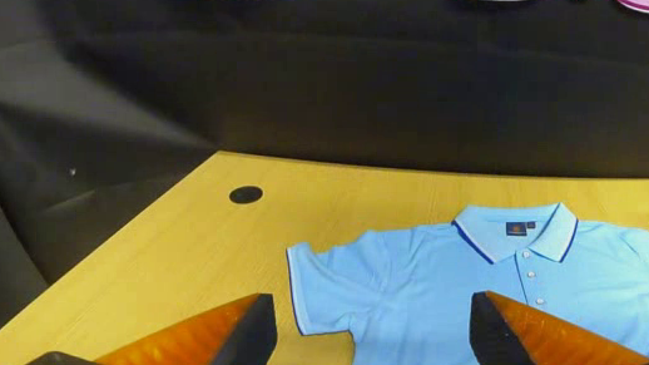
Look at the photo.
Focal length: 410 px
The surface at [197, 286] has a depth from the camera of 459 millimeters.
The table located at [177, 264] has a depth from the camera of 499 millimeters.
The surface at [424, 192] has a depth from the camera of 601 millimeters.
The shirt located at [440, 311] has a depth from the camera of 391 millimeters.
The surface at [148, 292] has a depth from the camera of 449 millimeters.
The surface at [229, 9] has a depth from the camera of 490 millimeters.
